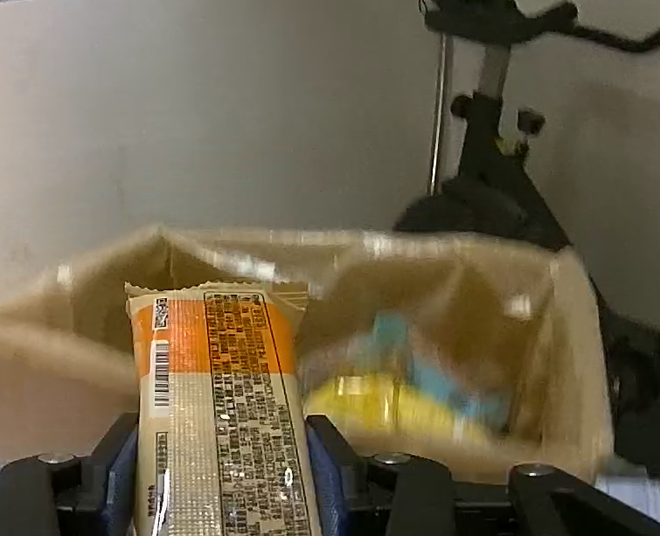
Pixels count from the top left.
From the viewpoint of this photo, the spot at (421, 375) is 0.367 m away.
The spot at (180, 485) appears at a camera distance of 0.109 m.
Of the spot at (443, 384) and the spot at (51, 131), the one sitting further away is the spot at (51, 131).
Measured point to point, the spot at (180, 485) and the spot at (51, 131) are 1.133 m apart.
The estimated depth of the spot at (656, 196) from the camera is 1.176 m.
